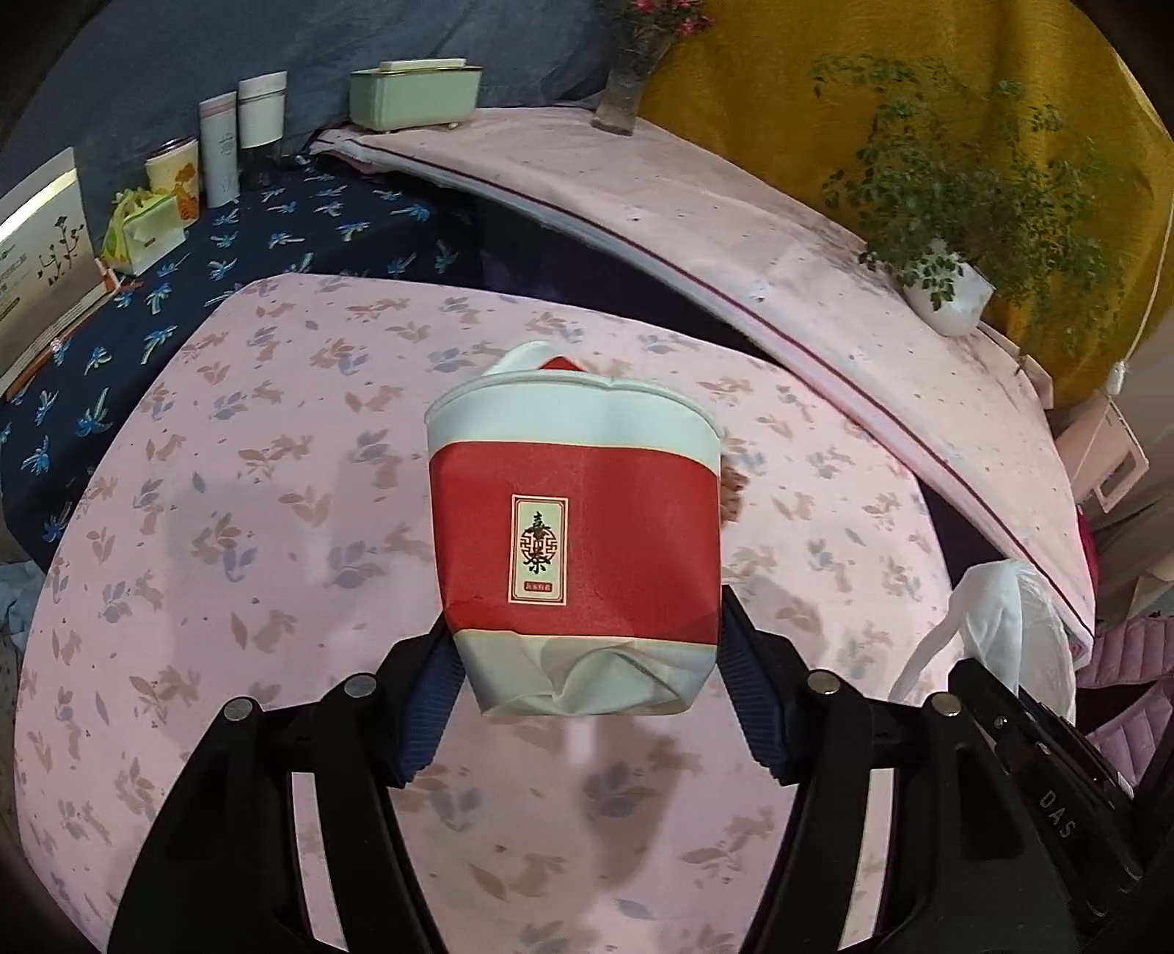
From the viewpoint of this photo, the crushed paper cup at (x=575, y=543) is 0.10 metres away.
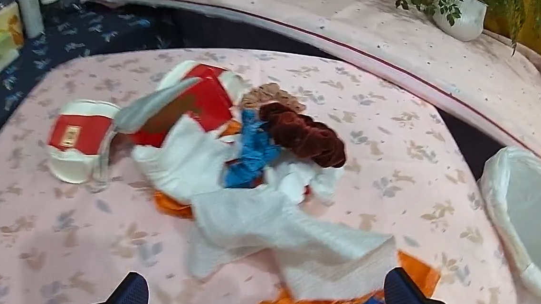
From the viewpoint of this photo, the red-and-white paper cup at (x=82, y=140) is 0.25 metres away.
